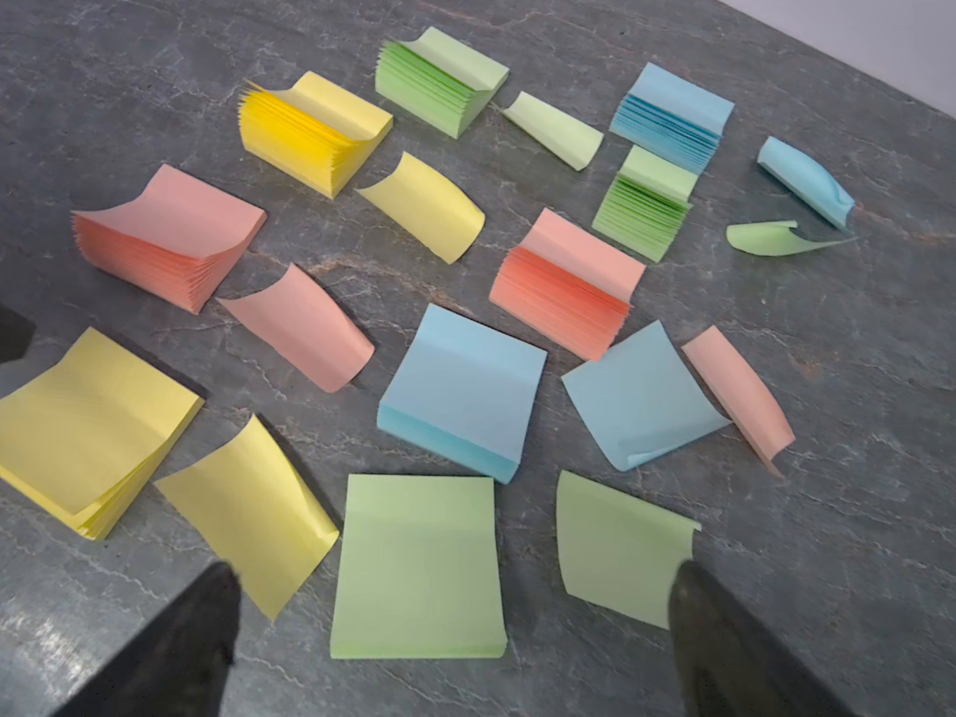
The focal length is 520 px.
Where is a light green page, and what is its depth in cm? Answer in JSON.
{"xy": [417, 605], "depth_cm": 24.3}
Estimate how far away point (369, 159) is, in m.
0.382
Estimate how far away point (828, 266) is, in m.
0.376
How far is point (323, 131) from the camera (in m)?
0.348
